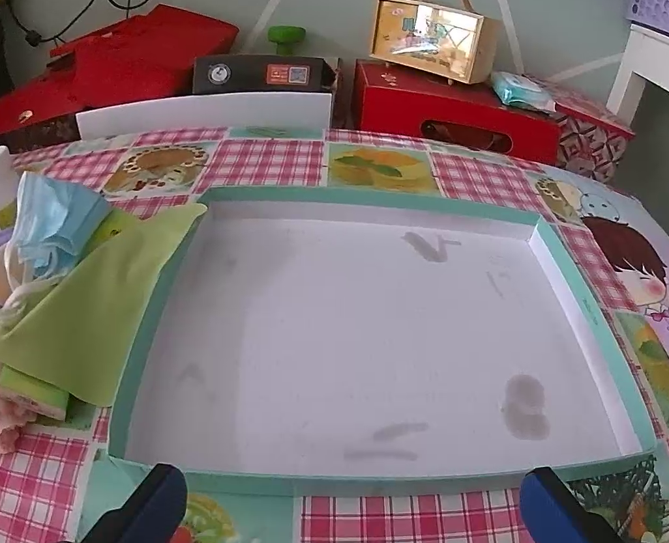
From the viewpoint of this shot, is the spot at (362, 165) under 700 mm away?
yes
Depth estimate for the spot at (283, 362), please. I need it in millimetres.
It's roughly 216 mm from the lens.
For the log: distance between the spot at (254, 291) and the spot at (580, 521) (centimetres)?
I get 23 cm.
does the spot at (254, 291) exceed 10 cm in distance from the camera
yes
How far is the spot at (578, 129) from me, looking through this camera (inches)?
Estimated at 23 in.
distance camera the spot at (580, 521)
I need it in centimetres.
It's about 6 cm away.
